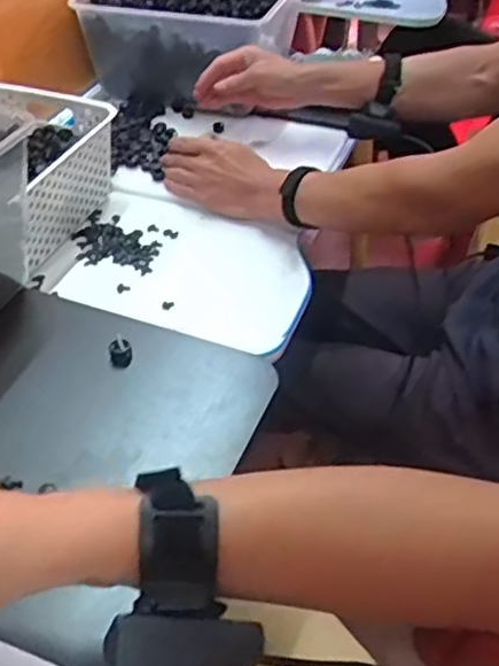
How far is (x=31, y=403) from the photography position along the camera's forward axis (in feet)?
1.727

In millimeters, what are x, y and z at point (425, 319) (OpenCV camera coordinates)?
(251, -18, 1047)

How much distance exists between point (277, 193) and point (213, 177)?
84 mm

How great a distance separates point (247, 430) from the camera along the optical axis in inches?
20.15

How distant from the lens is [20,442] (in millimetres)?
489

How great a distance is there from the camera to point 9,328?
1.966 ft

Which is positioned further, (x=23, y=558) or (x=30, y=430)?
(x=30, y=430)

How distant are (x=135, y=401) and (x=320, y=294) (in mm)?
584

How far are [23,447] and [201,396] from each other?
0.130 meters

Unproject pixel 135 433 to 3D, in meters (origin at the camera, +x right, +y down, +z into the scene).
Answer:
(-0.080, 0.071, 0.503)

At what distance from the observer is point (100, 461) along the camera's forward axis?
0.481m

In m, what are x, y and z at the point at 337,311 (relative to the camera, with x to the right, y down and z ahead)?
(0.130, -0.031, 1.074)

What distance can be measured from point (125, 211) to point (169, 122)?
0.794 feet

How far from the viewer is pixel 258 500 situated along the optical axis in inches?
13.85

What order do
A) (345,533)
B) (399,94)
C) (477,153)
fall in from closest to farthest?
1. (345,533)
2. (477,153)
3. (399,94)

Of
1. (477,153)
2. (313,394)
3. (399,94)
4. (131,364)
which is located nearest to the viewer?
(131,364)

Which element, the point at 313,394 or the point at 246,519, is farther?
the point at 313,394

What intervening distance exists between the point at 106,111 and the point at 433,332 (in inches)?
21.27

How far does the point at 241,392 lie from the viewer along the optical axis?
1.739 feet

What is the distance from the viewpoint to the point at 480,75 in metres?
0.969

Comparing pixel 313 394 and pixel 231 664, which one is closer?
pixel 231 664

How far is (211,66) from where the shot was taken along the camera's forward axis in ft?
3.486

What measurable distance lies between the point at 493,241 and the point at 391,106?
13.81 inches
